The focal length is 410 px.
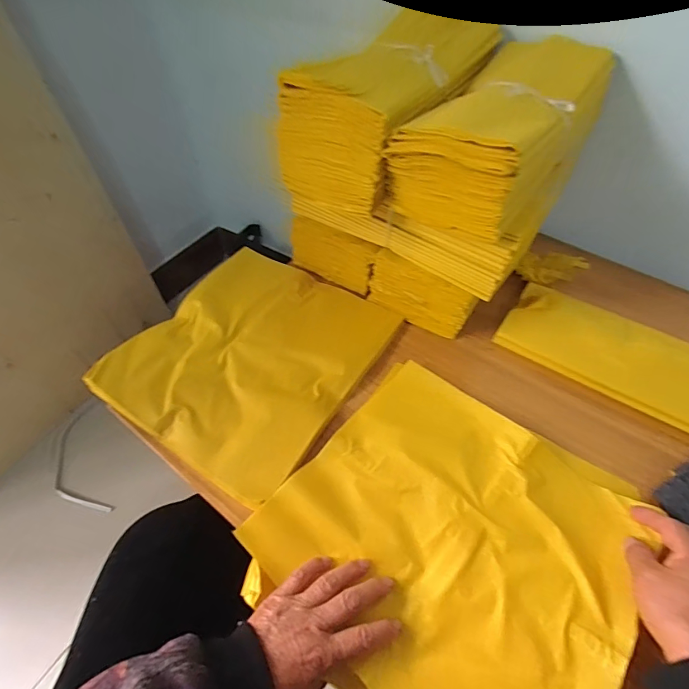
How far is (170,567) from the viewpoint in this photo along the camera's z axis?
40.0cm

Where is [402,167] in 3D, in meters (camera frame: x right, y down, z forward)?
(0.062, -0.190, 0.438)

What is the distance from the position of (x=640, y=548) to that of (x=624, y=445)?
0.14 metres

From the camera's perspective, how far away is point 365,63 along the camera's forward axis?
0.46m

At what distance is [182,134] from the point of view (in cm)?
111.7

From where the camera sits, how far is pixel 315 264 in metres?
0.64

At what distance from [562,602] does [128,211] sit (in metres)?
1.10

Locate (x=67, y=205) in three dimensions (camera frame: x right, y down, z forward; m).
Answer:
(-0.570, -0.287, 0.837)

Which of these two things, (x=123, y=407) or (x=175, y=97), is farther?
(x=175, y=97)

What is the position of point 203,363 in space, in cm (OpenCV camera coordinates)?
(-18.2, 2.5, 52.6)

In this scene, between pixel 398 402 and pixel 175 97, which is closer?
pixel 398 402

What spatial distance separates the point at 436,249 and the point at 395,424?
22.1cm

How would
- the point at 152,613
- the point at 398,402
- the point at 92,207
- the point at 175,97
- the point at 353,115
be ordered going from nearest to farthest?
1. the point at 152,613
2. the point at 353,115
3. the point at 398,402
4. the point at 92,207
5. the point at 175,97

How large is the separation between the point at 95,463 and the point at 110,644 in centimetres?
71.5

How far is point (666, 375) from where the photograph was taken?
0.50 meters

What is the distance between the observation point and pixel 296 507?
411 mm

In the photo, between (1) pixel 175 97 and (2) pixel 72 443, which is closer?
(2) pixel 72 443

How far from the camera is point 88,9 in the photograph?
84.5cm

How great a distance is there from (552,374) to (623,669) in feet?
0.99

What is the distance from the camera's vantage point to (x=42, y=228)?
2.664 ft

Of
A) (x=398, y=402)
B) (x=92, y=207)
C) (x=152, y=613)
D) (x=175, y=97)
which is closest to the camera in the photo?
(x=152, y=613)

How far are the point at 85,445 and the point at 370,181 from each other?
918 millimetres

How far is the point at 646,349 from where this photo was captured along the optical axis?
1.673ft
